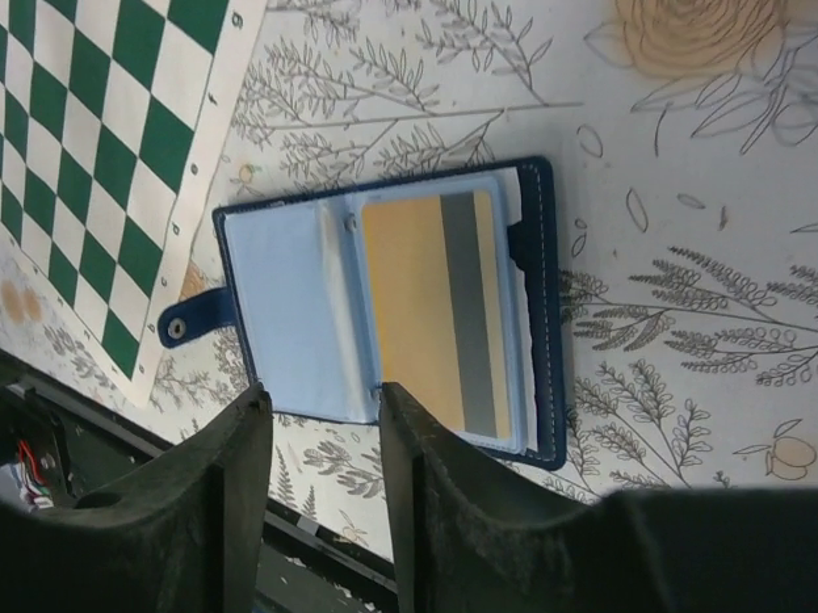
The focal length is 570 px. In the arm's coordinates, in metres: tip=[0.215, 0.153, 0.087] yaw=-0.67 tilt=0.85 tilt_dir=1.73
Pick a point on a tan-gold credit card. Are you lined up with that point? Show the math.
Tan-gold credit card: at (436, 305)
Going straight down, the gripper lands at: (451, 323)
Error right in the image ≈ -0.006 m
Error up in the image ≈ 0.006 m
Image right, in the arm's axes = (cos(yaw), sin(yaw)) = (cos(-0.67), sin(-0.67)) = (0.784, -0.621)
Image up, in the arm's axes = (-sin(yaw), cos(yaw)) = (0.621, 0.784)
Move = error right × image right + error up × image up = -0.006 × (0.784, -0.621) + 0.006 × (0.621, 0.784) = (-0.001, 0.008) m
New position = tip + move = (0.215, 0.153) + (-0.001, 0.008) = (0.214, 0.161) m
Distance to move = √((-0.001)² + 0.008²) = 0.008 m
Lined up (within 0.02 m)? 0.008 < 0.02, so yes
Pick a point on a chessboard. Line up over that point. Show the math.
Chessboard: at (84, 88)
Going straight down, the gripper lands at: (451, 323)
Error right in the image ≈ -0.244 m
Error up in the image ≈ 0.085 m
Image right, in the arm's axes = (cos(yaw), sin(yaw)) = (cos(-0.67), sin(-0.67)) = (0.784, -0.621)
Image up, in the arm's axes = (-sin(yaw), cos(yaw)) = (0.621, 0.784)
Move = error right × image right + error up × image up = -0.244 × (0.784, -0.621) + 0.085 × (0.621, 0.784) = (-0.139, 0.218) m
New position = tip + move = (0.215, 0.153) + (-0.139, 0.218) = (0.076, 0.371) m
Distance to move = √((-0.139)² + 0.218²) = 0.259 m
Lined up to begin with (within 0.02 m)? 0.259 ≥ 0.02, so no
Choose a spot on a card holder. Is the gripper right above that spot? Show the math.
Card holder: at (332, 268)
Going straight down, the gripper lands at: (451, 323)
Error right in the image ≈ -0.054 m
Error up in the image ≈ 0.011 m
Image right, in the arm's axes = (cos(yaw), sin(yaw)) = (cos(-0.67), sin(-0.67)) = (0.784, -0.621)
Image up, in the arm's axes = (-sin(yaw), cos(yaw)) = (0.621, 0.784)
Move = error right × image right + error up × image up = -0.054 × (0.784, -0.621) + 0.011 × (0.621, 0.784) = (-0.036, 0.042) m
New position = tip + move = (0.215, 0.153) + (-0.036, 0.042) = (0.179, 0.195) m
Distance to move = √((-0.036)² + 0.042²) = 0.055 m
Lined up (within 0.02 m)? 0.055 ≥ 0.02, so no
